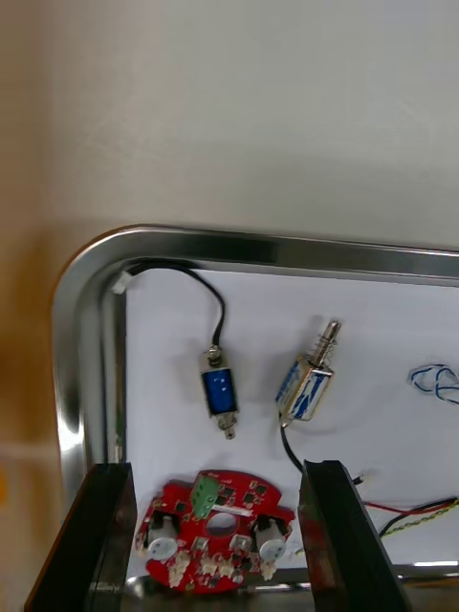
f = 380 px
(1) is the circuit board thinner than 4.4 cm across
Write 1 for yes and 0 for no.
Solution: 0
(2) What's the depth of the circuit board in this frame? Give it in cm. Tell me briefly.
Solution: Approximately 22.6 cm.
